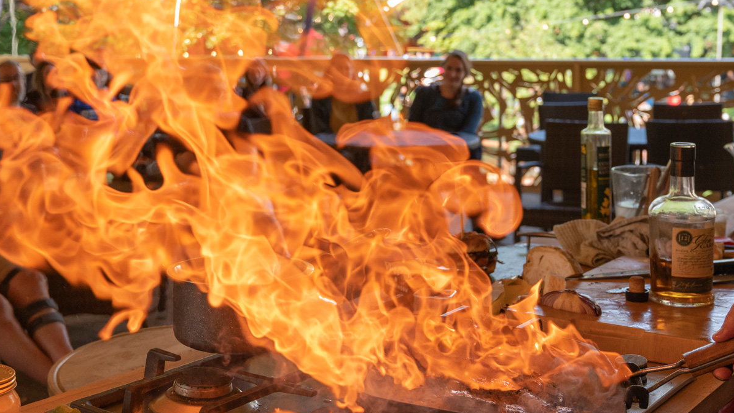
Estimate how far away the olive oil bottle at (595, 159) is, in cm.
224.8
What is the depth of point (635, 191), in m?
2.406
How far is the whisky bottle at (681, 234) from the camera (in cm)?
162.2
